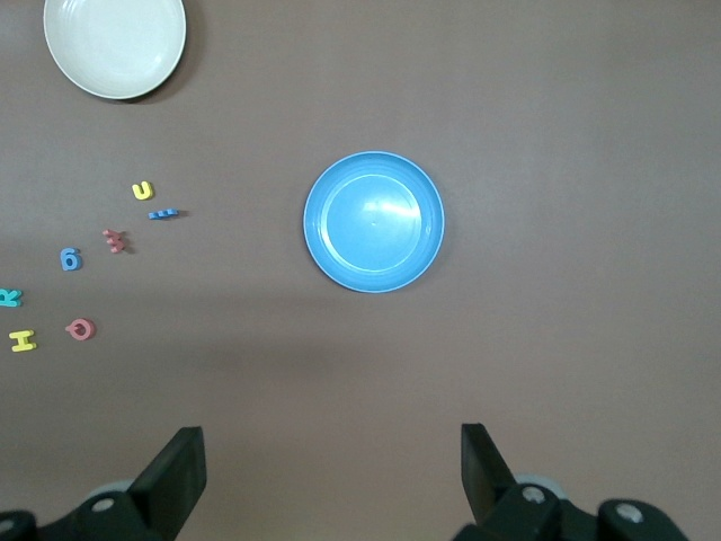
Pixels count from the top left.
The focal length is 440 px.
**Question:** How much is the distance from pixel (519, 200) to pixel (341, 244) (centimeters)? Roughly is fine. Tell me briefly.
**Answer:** About 26cm.

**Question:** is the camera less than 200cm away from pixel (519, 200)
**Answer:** Yes.

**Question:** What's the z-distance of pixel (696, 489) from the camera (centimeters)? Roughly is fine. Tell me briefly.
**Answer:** 65cm.

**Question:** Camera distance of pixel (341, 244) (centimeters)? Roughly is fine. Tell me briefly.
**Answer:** Somewhere near 63cm.

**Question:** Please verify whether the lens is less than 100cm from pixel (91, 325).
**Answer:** Yes.

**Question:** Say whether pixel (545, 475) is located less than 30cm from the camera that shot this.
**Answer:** No.

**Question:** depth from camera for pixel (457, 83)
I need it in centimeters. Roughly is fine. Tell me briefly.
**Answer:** Approximately 61cm.

